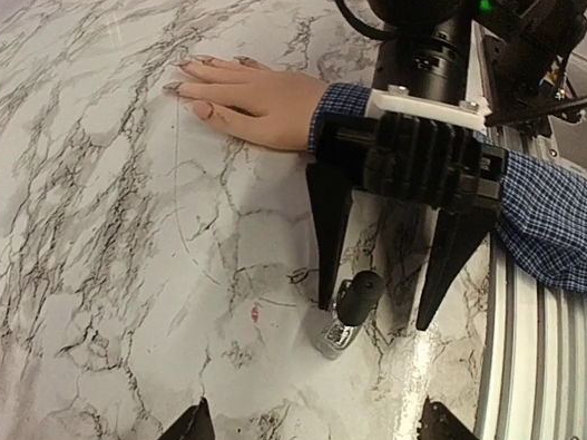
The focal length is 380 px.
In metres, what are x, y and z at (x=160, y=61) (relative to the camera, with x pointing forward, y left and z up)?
(0.347, 0.136, 0.161)

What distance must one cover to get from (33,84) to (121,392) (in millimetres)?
342

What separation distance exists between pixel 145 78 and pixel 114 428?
0.301 meters

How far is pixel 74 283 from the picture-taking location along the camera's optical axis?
0.216 m

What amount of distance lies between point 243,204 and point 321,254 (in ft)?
0.277

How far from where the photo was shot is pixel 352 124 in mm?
181

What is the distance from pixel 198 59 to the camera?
0.350m

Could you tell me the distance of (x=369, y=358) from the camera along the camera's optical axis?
204 mm

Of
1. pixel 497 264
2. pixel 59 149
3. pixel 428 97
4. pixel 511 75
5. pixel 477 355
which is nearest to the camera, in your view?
pixel 428 97

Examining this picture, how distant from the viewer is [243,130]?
0.271 meters

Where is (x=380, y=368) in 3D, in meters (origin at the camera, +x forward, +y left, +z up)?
(0.201, -0.050, -0.085)

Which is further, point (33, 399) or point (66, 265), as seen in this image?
point (66, 265)

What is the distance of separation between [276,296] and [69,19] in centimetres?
48.1

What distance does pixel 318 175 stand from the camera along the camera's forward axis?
0.183 meters

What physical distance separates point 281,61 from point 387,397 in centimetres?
31.1

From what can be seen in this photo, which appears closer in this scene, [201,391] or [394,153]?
[394,153]

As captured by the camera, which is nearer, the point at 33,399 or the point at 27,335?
the point at 33,399

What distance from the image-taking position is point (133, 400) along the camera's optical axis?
18.2 cm

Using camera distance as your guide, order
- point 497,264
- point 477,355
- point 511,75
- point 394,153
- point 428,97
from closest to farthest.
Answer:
point 394,153 < point 428,97 < point 477,355 < point 497,264 < point 511,75

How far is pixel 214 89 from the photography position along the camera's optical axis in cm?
29.4

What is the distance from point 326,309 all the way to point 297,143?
12.5cm

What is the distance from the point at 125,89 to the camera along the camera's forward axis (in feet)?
1.055

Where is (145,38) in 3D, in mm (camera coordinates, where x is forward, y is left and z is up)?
(373, 170, 206)
